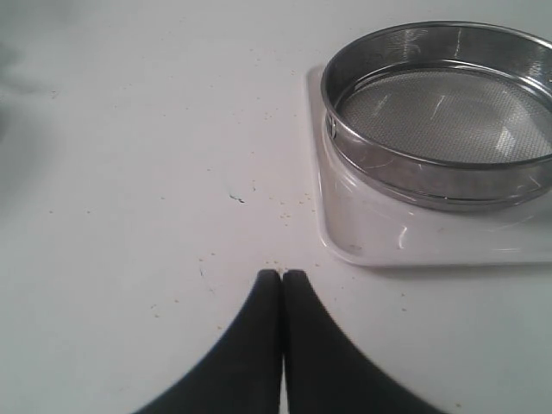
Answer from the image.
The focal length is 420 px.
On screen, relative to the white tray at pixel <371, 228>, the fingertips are lower.
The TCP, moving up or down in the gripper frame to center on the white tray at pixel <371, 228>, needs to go 6.0 centimeters down.
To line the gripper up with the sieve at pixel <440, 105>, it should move 15.0 centimeters to the right and 0.5 centimeters up.
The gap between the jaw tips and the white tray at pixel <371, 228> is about 19.1 centimeters.
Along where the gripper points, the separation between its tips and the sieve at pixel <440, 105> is 29.3 centimeters.
